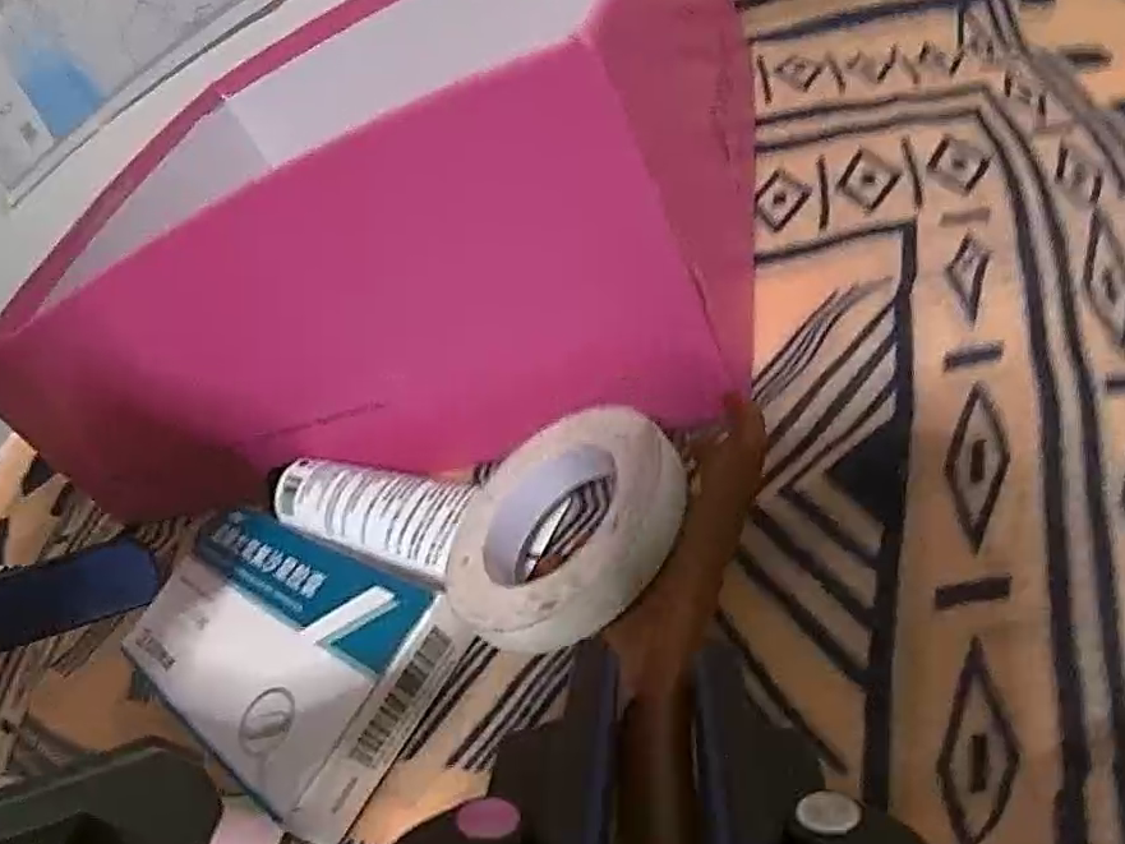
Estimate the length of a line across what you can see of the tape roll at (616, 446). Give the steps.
True span ≈ 5.8 cm
Opposite edges: (472, 627), (664, 435)
Span in pixels = √((664 - 472)² + (627 - 435)²) = 272 px
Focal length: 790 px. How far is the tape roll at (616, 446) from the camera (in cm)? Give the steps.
Distance = focal length · true span / span in pixels = 790 · 5.8 / 272 = 16.8 cm
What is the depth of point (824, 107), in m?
0.297
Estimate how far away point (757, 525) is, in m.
0.176
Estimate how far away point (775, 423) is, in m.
0.194
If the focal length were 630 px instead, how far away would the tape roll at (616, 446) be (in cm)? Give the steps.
Distance = focal length · true span / span in pixels = 630 · 5.8 / 272 = 13.4 cm
